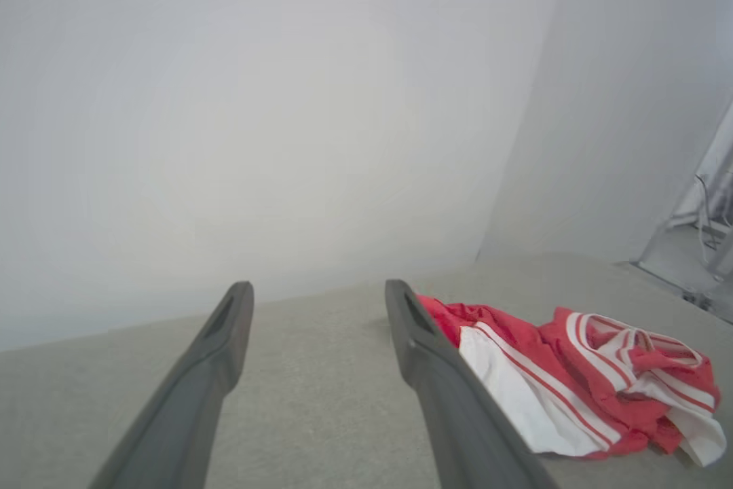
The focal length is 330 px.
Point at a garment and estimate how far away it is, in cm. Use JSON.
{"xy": [600, 386], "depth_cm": 24.3}
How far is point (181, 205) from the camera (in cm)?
46.0
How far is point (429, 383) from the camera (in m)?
0.073
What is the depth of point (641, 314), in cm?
40.4
